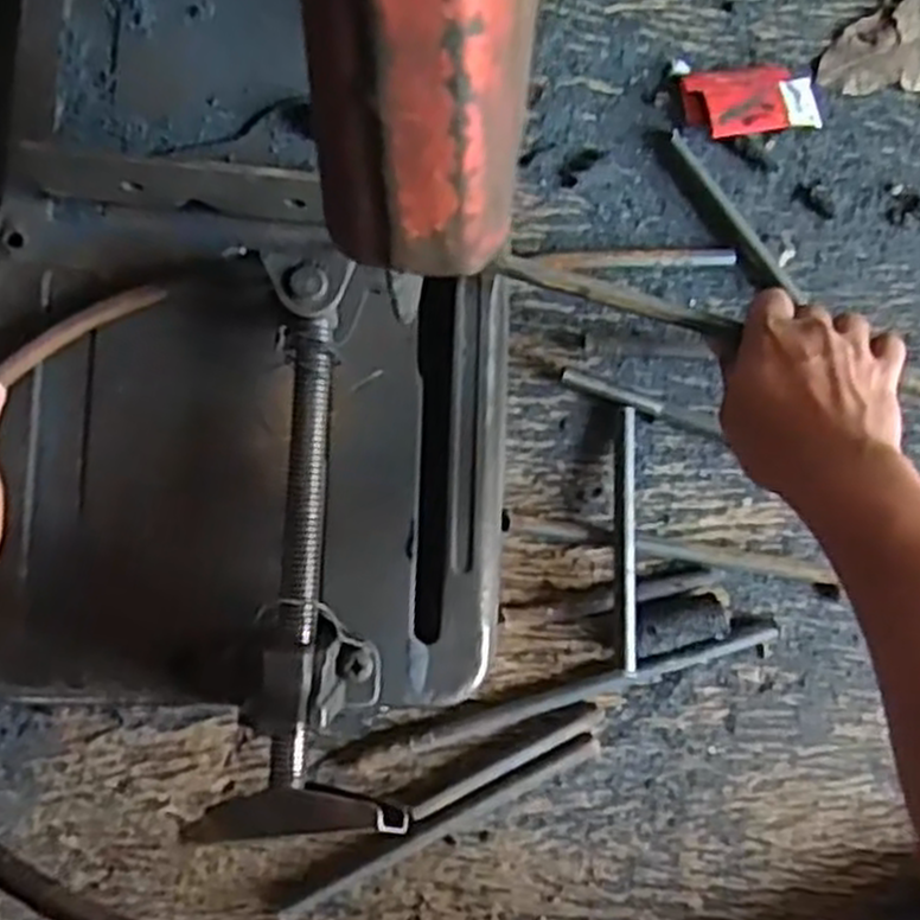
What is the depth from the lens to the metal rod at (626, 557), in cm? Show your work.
Edge pixels: (625, 406), (626, 675)
Real span across the view ≈ 15.4 cm
Span in pixels = √((626 - 625)² + (675 - 406)²) = 269 px
Focal length ≈ 950 px
Depth = focal length · real span / span in pixels = 950 · 15.4 / 269 = 54.4 cm
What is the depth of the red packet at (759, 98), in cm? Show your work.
Edge pixels: (683, 109), (815, 93)
Real span across the view ≈ 8.3 cm
Span in pixels = √((815 - 683)² + (109 - 93)²) = 133 px
Depth = focal length · real span / span in pixels = 950 · 8.3 / 133 = 59.3 cm
